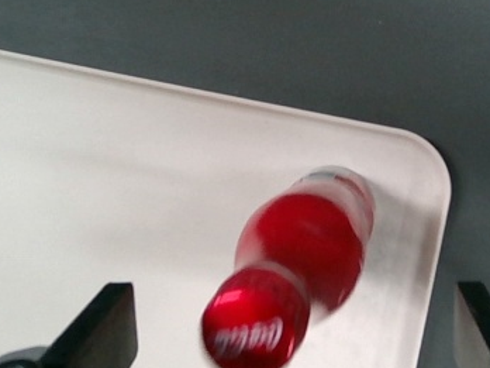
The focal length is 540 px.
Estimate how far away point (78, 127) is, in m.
0.348
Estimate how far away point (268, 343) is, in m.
0.154
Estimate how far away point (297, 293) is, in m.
0.163
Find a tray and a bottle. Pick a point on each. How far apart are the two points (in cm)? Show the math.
Tray: pixel (30, 182), depth ≈ 35.1 cm
Bottle: pixel (303, 243), depth ≈ 20.0 cm
Difference in the image plane ≈ 18.3 cm
Depth difference = 35.1 − 20.0 = 15.1 cm
Distance = √(difference in the image plane² + depth difference²) = √(18.3² + 15.1²) = 23.7 cm
